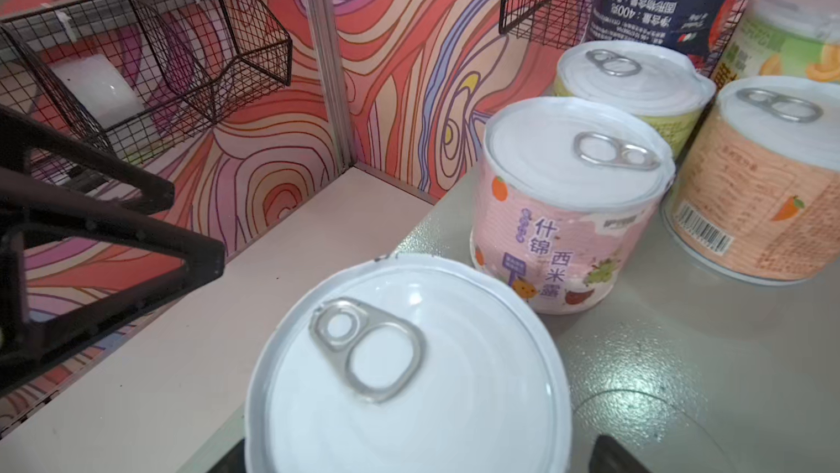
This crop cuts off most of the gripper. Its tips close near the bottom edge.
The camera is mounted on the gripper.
The pink tin at column 578, row 169: how far above or below the gripper axis, as the wrist camera sees it?
Answer: Moving 0.047m up aligns it.
How far should you strafe to line up with the pink tin at column 578, row 169?
Answer: From here, 0.065m to the right.
What forward distance along the tool axis separates the fingertips from the pink tin at column 578, row 169?
Answer: That'd be 0.081m.
